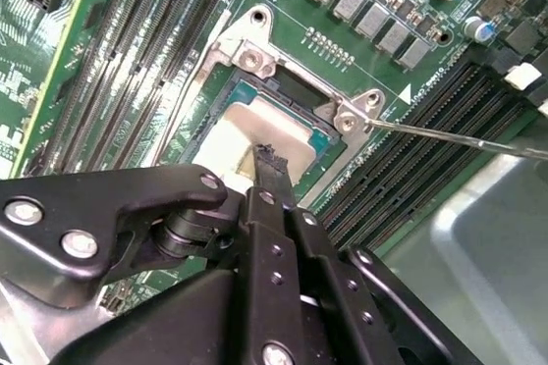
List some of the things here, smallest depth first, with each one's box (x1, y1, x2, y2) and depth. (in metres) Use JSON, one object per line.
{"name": "thin metal rod", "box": [365, 119, 548, 161], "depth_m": 0.109}
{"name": "cylindrical capacitor", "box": [464, 16, 495, 43], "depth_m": 0.135}

